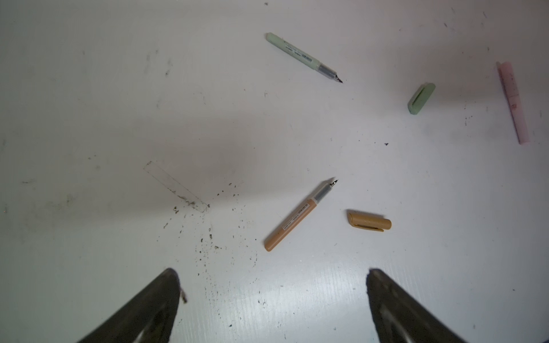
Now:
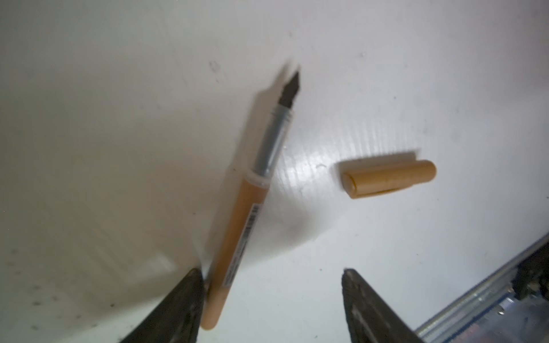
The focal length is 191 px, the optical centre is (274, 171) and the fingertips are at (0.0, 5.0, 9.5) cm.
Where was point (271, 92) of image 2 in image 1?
[326, 181]
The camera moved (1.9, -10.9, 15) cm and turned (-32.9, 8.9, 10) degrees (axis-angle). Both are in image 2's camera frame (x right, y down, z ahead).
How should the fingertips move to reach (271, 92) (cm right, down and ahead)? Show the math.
Match in image 1: (326, 181)
Lens distortion: small, but non-square pixels can throw off triangulation
Depth by eye: about 7.5 cm
Right of the camera: about -0.1 cm
Down from the camera: about -2.9 cm
From the fingertips = (right, down, depth) - fingertips = (-0.1, -2.9, 7.5) - (0.0, 5.0, 9.5) = (-0.1, -7.9, -2.0) cm
Is that point where the fingertips would close? no
